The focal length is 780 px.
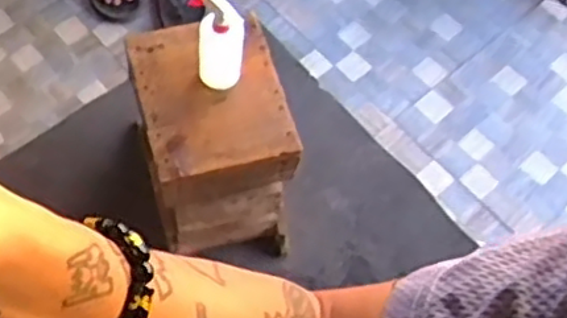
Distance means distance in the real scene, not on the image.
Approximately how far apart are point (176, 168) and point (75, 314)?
1099mm

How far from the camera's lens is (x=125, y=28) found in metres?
1.953

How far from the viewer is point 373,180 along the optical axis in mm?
1823

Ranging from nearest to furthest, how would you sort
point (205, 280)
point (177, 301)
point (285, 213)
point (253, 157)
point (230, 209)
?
point (177, 301), point (205, 280), point (253, 157), point (230, 209), point (285, 213)

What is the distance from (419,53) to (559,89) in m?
0.336

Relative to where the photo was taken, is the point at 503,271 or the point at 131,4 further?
the point at 131,4

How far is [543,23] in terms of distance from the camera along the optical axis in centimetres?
197.8

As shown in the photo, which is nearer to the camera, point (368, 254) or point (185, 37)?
point (185, 37)

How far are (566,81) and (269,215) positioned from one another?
2.702 ft

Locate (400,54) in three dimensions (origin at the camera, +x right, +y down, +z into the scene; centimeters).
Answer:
(29.2, -26.2, 198.2)

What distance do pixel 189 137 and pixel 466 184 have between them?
0.737 m

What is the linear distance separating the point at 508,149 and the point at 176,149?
0.869 metres

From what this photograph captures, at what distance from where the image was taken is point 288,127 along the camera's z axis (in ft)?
4.543

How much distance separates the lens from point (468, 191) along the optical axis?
5.963ft

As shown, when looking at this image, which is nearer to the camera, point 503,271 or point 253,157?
point 503,271

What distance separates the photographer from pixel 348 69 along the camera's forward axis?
1.962 meters

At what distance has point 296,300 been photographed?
0.371m

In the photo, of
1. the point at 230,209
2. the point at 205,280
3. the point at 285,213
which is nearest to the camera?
the point at 205,280

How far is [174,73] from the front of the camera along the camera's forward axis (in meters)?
1.420

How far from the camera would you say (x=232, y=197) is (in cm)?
147.4

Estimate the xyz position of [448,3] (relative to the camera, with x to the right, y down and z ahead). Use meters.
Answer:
(0.424, -0.401, 2.035)

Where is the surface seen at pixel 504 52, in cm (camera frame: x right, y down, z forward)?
(54.2, -26.4, 196.3)

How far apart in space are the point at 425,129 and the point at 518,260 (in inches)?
60.88
